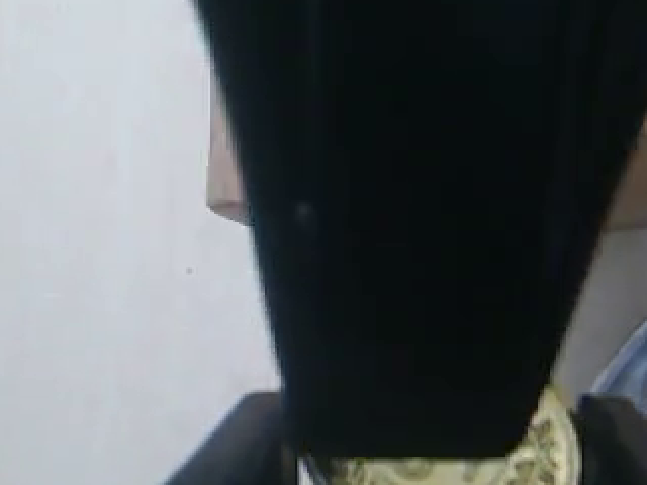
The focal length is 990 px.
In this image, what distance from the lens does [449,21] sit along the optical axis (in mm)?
64

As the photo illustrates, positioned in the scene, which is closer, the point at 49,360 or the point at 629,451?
the point at 629,451

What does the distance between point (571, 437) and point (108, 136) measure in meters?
0.461

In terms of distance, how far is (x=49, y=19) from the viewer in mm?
593

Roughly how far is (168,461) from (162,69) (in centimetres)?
19.6

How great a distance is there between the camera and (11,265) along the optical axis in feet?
1.888

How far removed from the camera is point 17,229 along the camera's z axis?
577 millimetres

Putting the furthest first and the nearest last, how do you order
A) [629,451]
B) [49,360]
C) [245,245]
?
[49,360] > [245,245] > [629,451]

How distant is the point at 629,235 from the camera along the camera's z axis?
0.340 m

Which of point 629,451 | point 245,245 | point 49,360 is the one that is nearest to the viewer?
point 629,451

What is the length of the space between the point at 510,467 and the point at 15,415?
479 millimetres

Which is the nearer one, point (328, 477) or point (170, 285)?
point (328, 477)

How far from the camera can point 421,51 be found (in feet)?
0.218

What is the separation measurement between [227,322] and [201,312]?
0.018 m

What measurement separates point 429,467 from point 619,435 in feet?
0.070

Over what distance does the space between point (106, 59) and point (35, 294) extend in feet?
0.430

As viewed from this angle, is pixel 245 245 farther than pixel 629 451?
Yes

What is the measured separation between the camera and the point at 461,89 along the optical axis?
0.069 m

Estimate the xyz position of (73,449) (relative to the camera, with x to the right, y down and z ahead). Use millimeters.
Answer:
(-121, 101, 514)

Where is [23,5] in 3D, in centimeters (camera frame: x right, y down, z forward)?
(-17.6, -14.1, 61.3)

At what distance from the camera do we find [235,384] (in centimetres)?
45.1

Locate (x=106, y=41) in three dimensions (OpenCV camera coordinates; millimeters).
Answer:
(-117, -110, 556)

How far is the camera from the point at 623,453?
98mm
